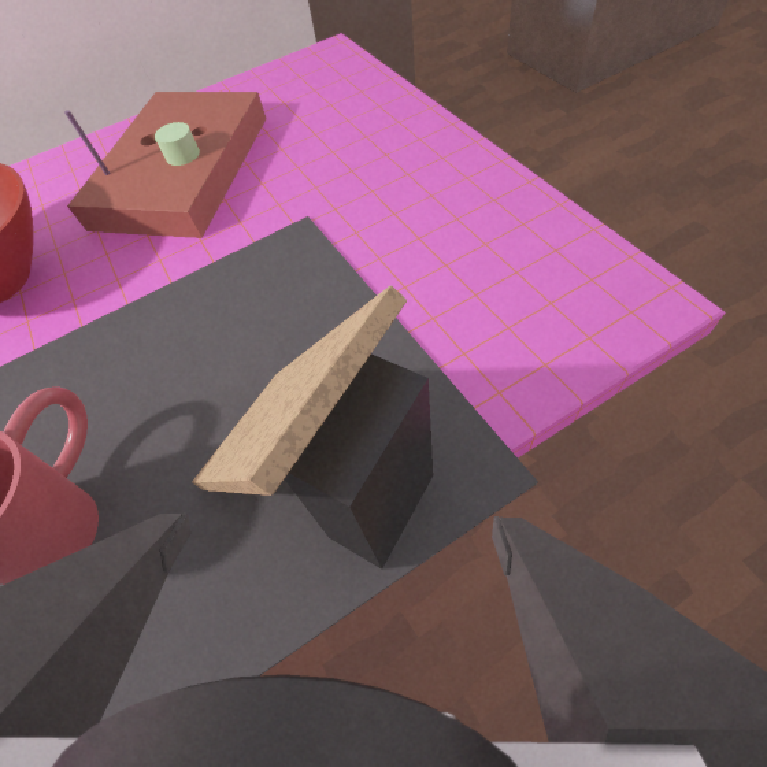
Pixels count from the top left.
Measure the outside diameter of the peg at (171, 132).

Roughly 3.1cm

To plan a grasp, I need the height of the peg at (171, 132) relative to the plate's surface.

Roughly 2.2cm

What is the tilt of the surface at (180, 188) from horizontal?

Roughly 0°

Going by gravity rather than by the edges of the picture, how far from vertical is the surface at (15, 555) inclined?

Roughly 5°

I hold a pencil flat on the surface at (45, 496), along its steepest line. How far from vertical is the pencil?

Roughly 5°

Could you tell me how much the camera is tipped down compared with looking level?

Roughly 58°

